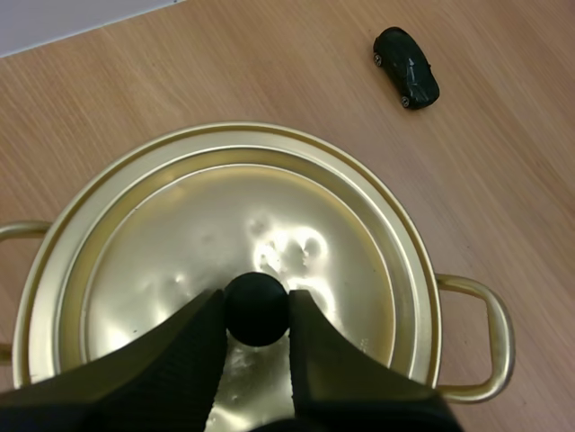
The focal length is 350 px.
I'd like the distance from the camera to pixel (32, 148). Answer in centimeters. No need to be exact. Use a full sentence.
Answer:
The camera is separated from pixel (32, 148) by 22cm.
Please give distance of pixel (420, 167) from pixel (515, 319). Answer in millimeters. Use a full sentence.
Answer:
A straight line from pixel (420, 167) to pixel (515, 319) would be 127mm long.
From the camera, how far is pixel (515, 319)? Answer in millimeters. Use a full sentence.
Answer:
The camera is separated from pixel (515, 319) by 244mm.
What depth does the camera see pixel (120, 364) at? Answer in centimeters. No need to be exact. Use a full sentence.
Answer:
In this image, the depth of pixel (120, 364) is roughly 7cm.
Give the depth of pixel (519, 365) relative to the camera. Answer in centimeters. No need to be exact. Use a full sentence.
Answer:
In camera coordinates, pixel (519, 365) has a depth of 24cm.
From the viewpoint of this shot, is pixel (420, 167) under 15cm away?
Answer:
No.
